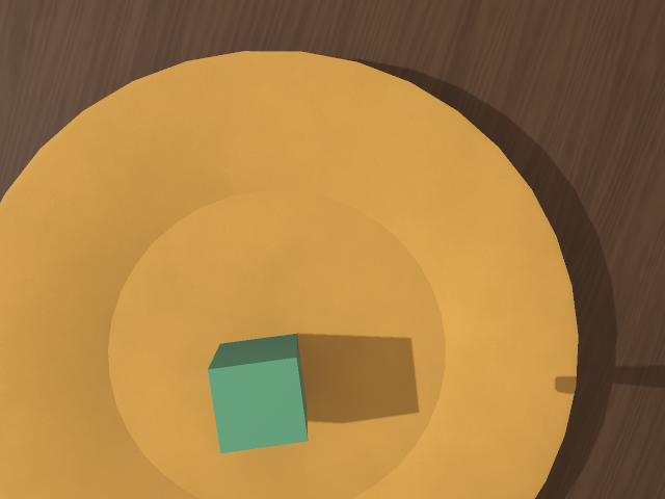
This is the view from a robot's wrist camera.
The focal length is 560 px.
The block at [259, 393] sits 215 mm from the camera.
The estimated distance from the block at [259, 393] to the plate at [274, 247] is 63 mm.
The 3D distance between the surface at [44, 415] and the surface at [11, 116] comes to 126 mm.
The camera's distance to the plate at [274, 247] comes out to 243 mm.
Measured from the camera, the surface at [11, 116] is 234 mm away.
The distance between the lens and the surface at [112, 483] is 247 mm.
